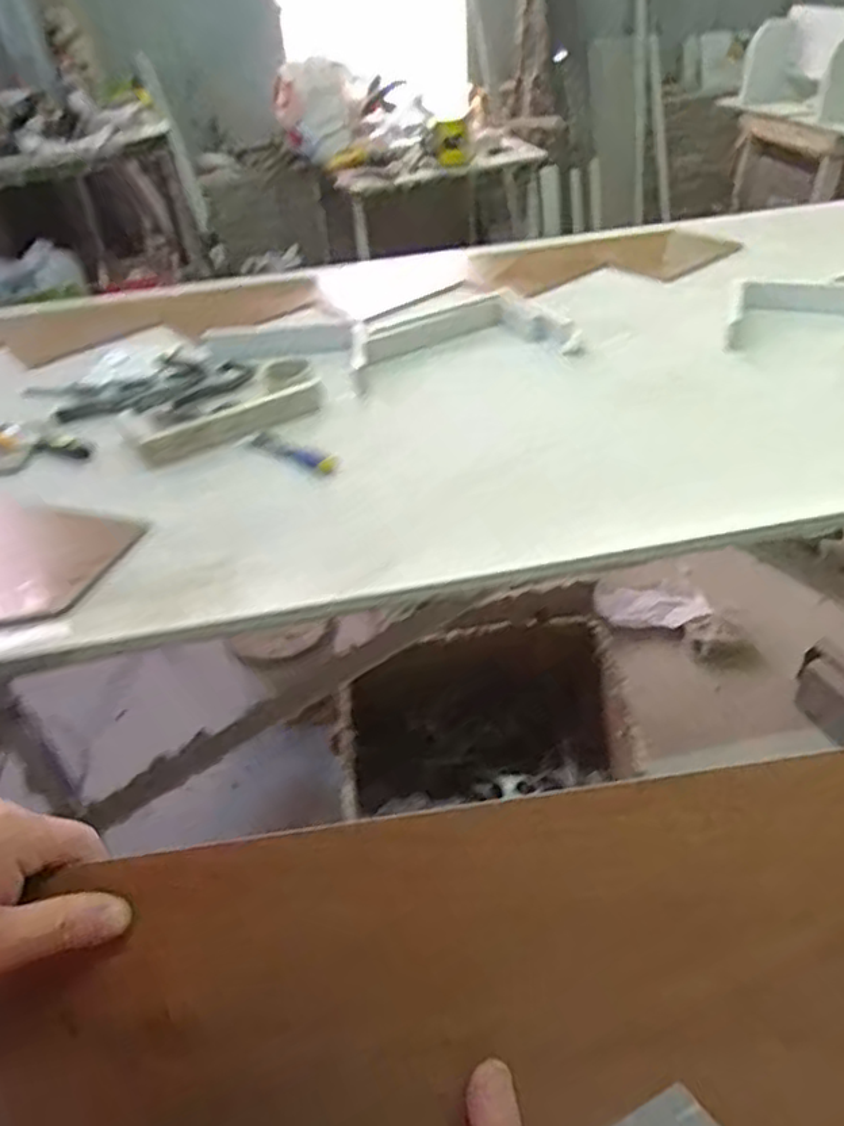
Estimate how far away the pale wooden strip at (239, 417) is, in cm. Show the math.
Edges: (137, 453), (323, 394)
Real size ≈ 31.4 cm
Apparent size = sqrt((323 - 137)^2 + (453 - 394)^2) = 195 px
Focal length ≈ 790 px
Depth = focal length * real size / apparent size = 790 * 31.4 / 195 = 127.2 cm
